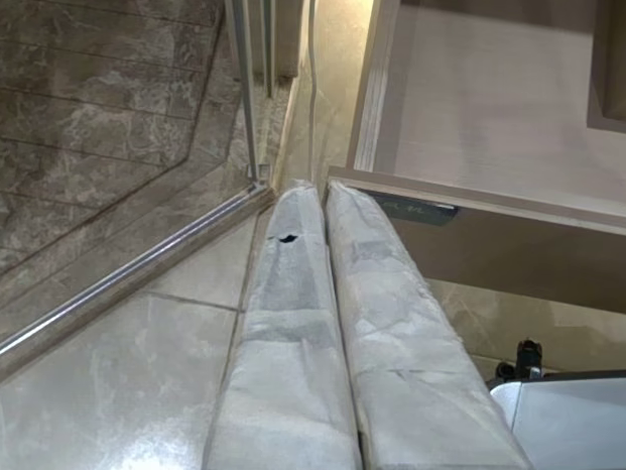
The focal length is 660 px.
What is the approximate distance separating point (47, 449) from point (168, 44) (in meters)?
0.611

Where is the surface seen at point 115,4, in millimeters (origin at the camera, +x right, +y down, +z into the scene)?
(-312, -360, 1009)

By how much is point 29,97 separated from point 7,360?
1.282ft

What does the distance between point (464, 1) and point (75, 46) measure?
1.905 ft

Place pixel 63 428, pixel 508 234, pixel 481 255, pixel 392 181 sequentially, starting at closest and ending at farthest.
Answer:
pixel 392 181
pixel 508 234
pixel 481 255
pixel 63 428

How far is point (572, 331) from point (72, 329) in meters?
0.694

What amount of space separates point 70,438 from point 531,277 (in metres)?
0.617

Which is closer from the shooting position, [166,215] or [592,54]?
[592,54]

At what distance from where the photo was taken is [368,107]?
578 millimetres

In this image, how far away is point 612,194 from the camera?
725mm

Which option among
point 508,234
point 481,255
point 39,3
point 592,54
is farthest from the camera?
point 39,3

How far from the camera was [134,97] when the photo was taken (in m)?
0.969

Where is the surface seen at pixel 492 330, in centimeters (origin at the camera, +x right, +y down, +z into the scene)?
(24.6, 13.4, 93.5)

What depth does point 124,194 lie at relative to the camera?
926 millimetres

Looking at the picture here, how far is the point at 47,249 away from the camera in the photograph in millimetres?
894

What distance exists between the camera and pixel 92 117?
954 millimetres

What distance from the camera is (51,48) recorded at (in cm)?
98.0

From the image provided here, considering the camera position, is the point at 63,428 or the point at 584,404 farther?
the point at 63,428

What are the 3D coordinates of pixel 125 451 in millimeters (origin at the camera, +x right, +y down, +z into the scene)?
(-252, 289, 852)

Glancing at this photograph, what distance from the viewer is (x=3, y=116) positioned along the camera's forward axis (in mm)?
942

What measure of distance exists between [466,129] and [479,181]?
6.0 cm

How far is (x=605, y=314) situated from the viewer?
3.123ft

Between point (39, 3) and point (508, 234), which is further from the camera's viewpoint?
point (39, 3)
